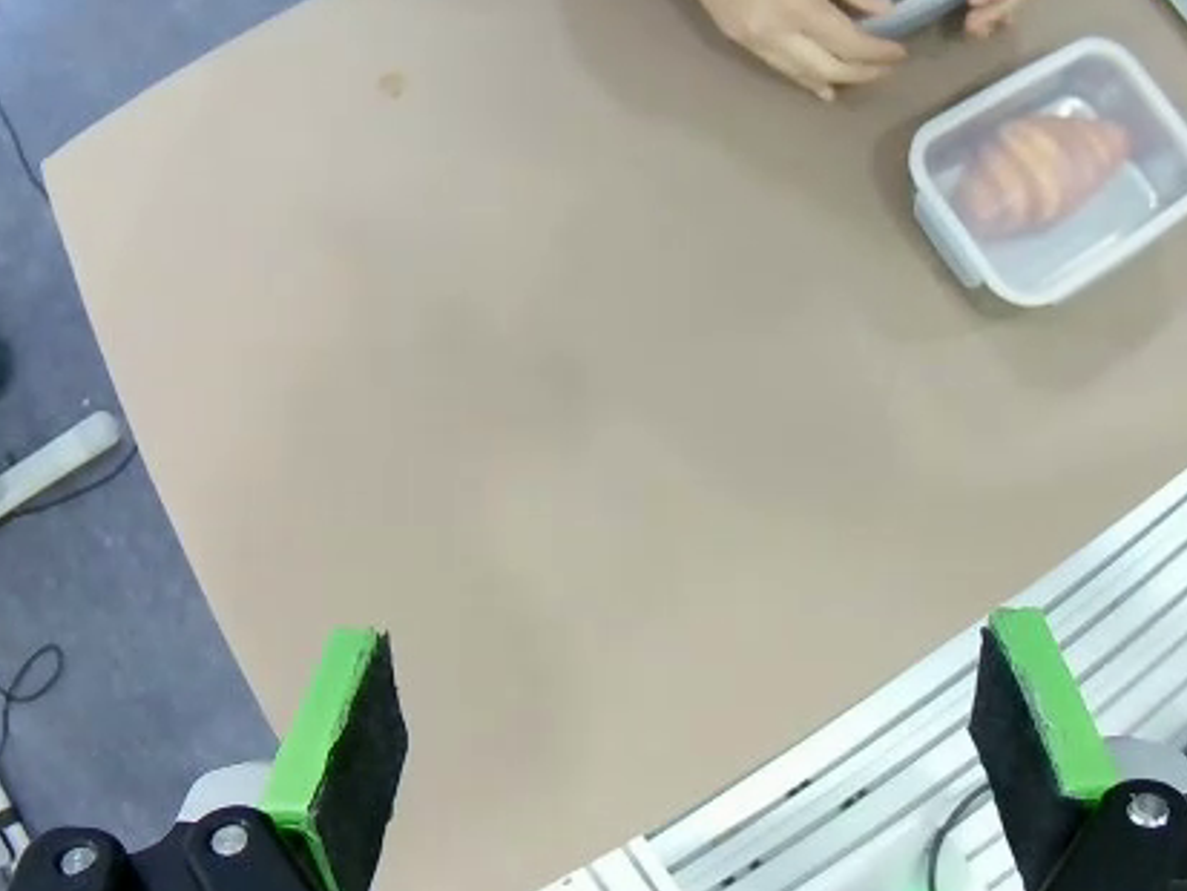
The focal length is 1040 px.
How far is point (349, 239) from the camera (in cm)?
64.1
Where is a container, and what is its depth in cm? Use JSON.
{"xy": [1096, 70], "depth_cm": 64.8}
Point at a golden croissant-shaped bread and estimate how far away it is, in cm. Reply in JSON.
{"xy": [1038, 168], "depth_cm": 63.3}
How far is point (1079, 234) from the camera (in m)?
0.67
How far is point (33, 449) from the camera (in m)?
1.49
